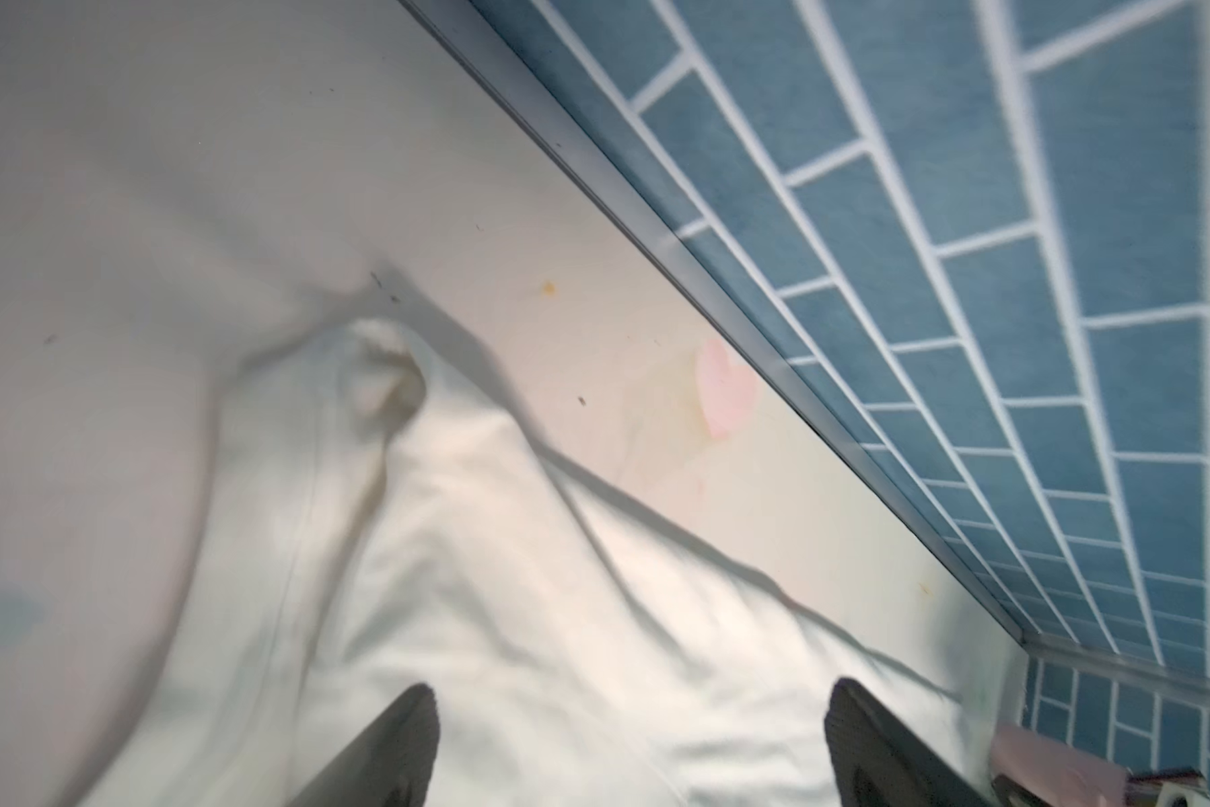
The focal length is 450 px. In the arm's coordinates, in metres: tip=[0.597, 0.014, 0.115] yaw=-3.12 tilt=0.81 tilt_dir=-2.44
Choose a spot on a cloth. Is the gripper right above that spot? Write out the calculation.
Cloth: pixel (401, 556)
Going straight down, the gripper lands at: (460, 589)
Error right in the image ≈ -0.020 m
Error up in the image ≈ 0.014 m
Image right, in the arm's axes = (cos(yaw), sin(yaw)) = (cos(-3.12), sin(-3.12)) = (-1.000, -0.022)
Image up, in the arm's axes = (-sin(yaw), cos(yaw)) = (0.022, -1.000)
Move = error right × image right + error up × image up = -0.020 × (-1.000, -0.022) + 0.014 × (0.022, -1.000) = (0.020, -0.014) m
New position = tip + move = (0.597, 0.014) + (0.020, -0.014) = (0.617, 0.000) m
Length of the move = √(0.020² + (-0.014)²) = 0.024 m
Lined up (within 0.02 m)? 0.024 ≥ 0.02, so no
